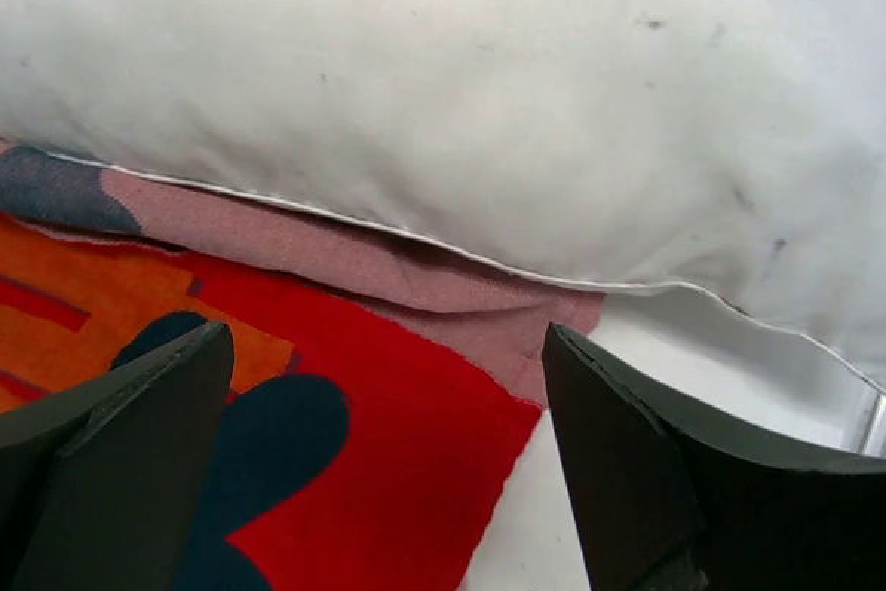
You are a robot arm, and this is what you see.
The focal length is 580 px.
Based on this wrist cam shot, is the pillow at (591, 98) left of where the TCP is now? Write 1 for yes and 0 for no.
0
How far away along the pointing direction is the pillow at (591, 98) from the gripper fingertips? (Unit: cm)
10.2 cm.
